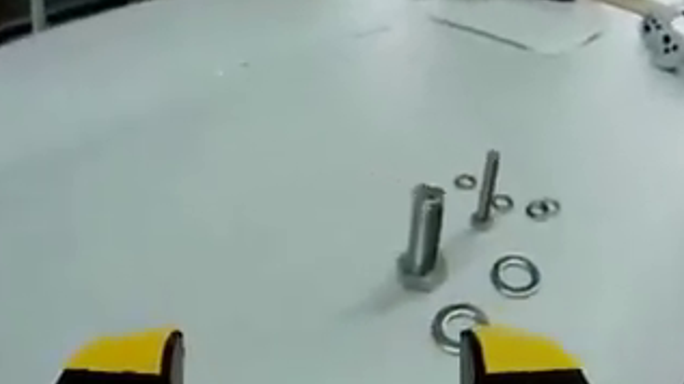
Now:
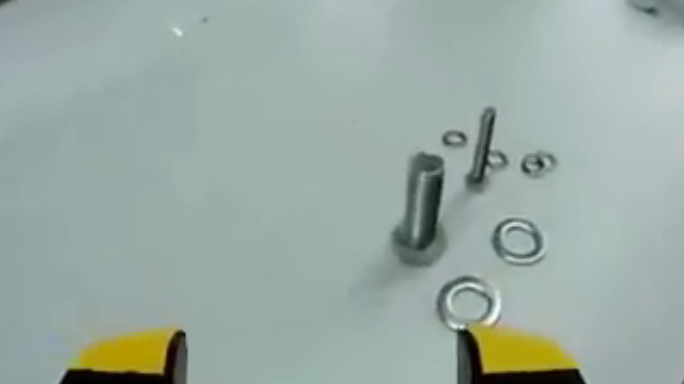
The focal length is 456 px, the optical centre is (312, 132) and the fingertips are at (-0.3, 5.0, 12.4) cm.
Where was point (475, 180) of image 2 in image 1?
[480, 219]
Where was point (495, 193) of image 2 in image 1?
[498, 232]
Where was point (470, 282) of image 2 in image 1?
[466, 309]
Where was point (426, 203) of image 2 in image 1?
[427, 231]
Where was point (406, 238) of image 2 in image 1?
[410, 265]
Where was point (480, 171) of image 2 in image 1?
[485, 211]
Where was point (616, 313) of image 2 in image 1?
[605, 348]
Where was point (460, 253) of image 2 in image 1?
[460, 283]
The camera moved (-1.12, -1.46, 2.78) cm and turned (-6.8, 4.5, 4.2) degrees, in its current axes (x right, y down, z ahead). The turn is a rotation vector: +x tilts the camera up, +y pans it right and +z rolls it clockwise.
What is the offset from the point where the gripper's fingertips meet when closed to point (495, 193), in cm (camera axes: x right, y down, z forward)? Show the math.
Same point in image 1: (498, 232)
Lens distortion: too large to triangulate
Depth ≈ 29.1 cm
Right of the camera ≈ 12.4 cm
Down from the camera ≈ 4.1 cm
From the fingertips = (right, down, depth) − fingertips = (12.4, 4.1, 29.1) − (-0.3, 5.0, 12.4) = (12.7, -0.9, 16.7) cm
Would closing now pinch that exact spot? no
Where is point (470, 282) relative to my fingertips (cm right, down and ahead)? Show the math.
Same point in image 1: (466, 309)
Lens distortion: too large to triangulate
Depth ≈ 23.9 cm
Right of the camera ≈ 9.0 cm
Down from the camera ≈ 8.6 cm
From the fingertips = (right, down, depth) − fingertips = (9.0, 8.6, 23.9) − (-0.3, 5.0, 12.4) = (9.3, 3.6, 11.5) cm
Would closing now pinch that exact spot? no
